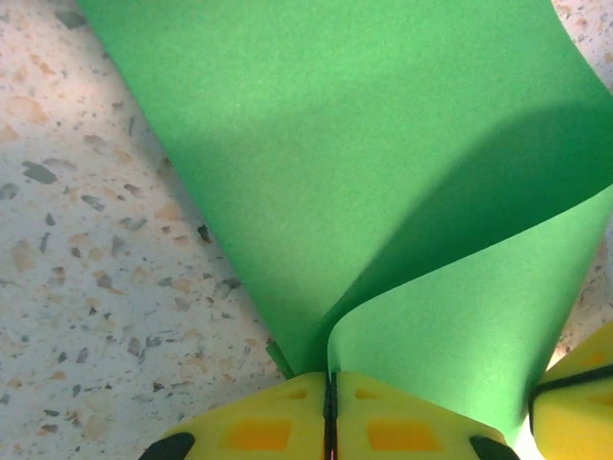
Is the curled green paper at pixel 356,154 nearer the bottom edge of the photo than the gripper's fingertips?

No

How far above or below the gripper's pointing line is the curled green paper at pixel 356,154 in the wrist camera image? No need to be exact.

Up 2 in

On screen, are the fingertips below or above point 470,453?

Above

